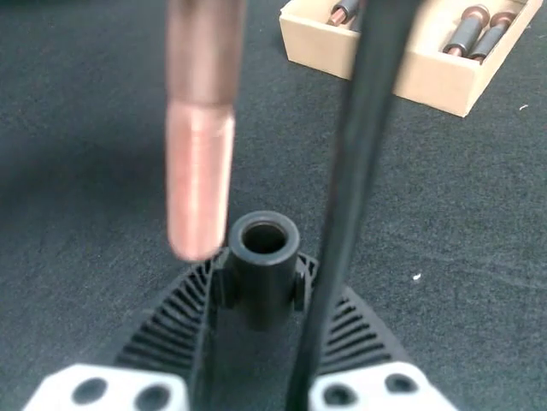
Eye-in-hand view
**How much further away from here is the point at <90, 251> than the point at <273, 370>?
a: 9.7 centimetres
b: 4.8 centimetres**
b

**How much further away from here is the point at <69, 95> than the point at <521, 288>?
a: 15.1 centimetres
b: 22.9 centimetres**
a

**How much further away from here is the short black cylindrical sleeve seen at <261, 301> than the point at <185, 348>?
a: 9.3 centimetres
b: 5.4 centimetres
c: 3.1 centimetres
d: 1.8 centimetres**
c

